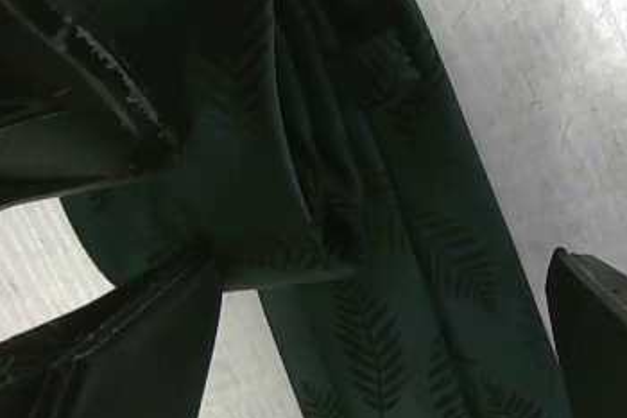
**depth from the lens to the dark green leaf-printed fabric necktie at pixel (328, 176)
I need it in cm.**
15.7 cm.

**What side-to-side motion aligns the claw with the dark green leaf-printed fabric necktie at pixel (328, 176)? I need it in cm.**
0.9 cm to the left.

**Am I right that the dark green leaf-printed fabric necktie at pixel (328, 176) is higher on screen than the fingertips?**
Yes.

